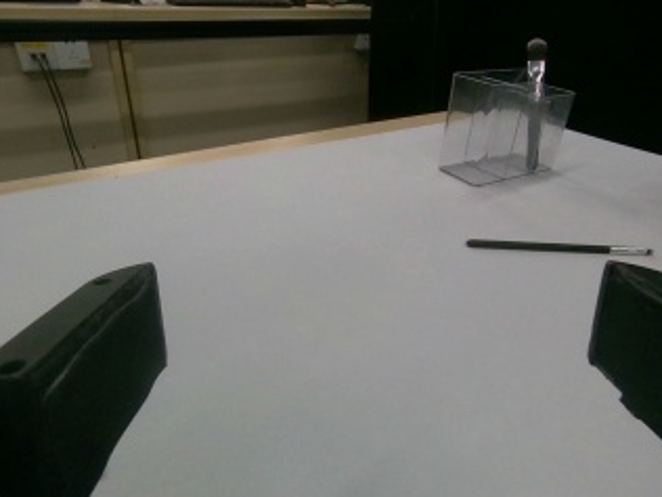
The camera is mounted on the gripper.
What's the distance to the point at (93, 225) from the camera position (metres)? Approximately 0.353 m.
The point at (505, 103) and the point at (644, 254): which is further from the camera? The point at (505, 103).
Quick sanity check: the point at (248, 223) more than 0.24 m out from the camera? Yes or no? Yes.
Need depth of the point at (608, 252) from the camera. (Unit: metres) Approximately 0.358 m.
